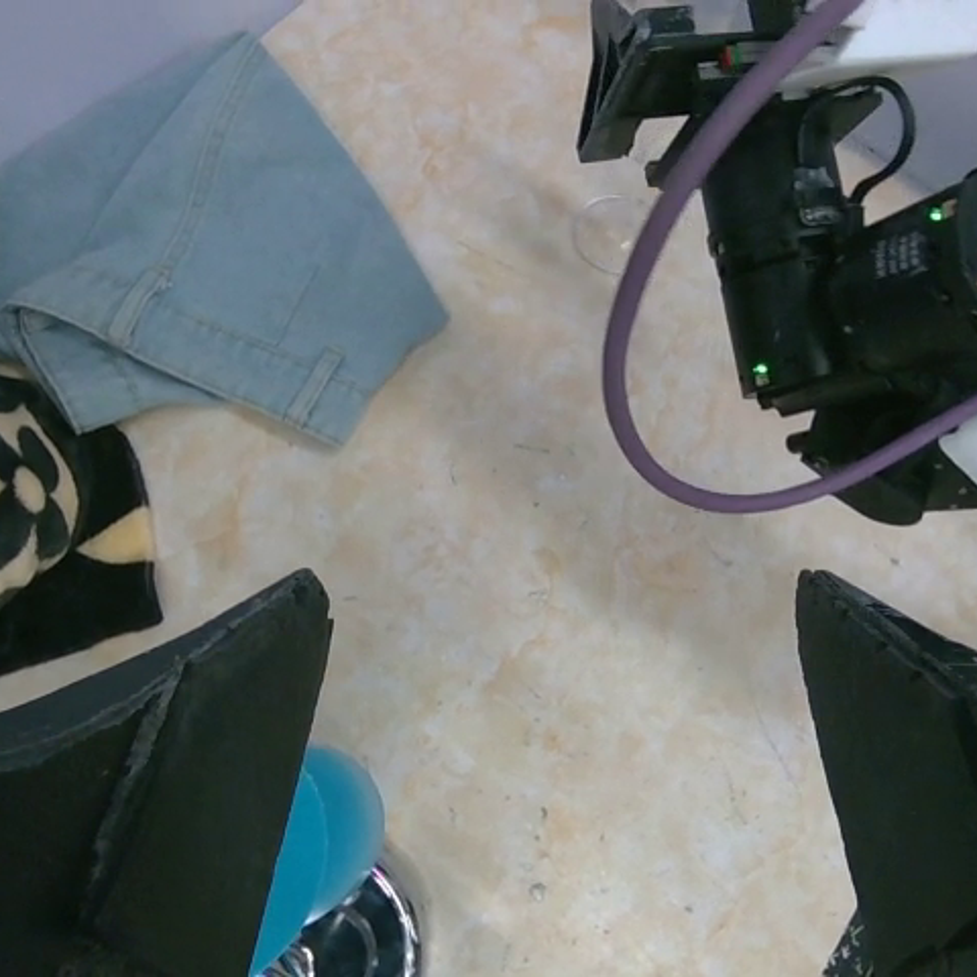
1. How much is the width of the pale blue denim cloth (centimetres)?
24.7cm
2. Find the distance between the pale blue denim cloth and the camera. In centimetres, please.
52.0cm
